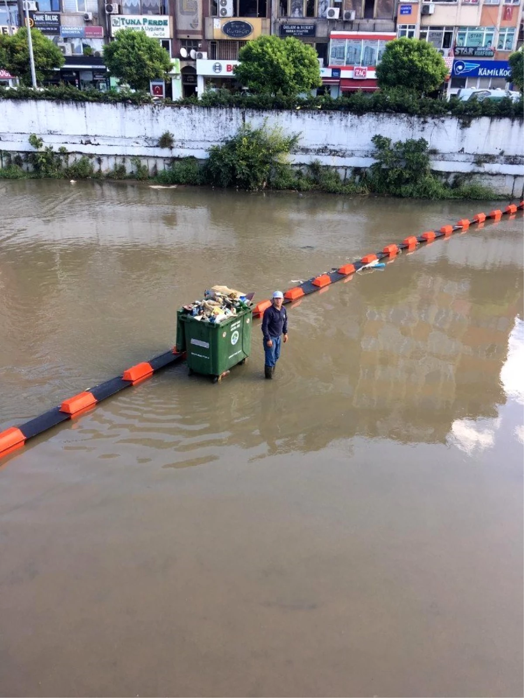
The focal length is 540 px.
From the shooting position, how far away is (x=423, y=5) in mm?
33219

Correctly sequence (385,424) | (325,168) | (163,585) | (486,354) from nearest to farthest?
(163,585), (385,424), (486,354), (325,168)

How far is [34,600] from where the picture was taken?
14.1ft

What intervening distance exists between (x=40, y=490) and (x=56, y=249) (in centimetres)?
913

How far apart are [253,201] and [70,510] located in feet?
53.7

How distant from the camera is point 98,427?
6535 millimetres

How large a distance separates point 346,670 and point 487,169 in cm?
2144

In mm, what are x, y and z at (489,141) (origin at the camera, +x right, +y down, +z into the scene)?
(8975, -8183, 21281)

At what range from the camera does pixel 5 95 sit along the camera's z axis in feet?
76.6

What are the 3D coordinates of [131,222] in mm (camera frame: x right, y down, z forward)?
(-3936, -3804, 16250)

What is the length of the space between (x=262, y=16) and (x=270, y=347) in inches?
1344

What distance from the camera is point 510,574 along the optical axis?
15.3ft

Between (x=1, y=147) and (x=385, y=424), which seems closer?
(x=385, y=424)

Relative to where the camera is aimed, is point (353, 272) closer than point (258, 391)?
No

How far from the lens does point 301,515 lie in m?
5.22

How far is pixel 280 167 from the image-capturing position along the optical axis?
72.5 ft

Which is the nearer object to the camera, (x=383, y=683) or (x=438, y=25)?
(x=383, y=683)

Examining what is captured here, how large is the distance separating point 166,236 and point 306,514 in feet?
36.5

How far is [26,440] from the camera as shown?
6.26m

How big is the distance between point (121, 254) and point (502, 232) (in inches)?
441

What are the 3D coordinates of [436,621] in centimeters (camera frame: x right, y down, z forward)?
(136, 213, 422)

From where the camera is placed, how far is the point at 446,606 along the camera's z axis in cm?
435

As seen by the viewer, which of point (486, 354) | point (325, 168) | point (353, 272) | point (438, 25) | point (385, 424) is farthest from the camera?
point (438, 25)
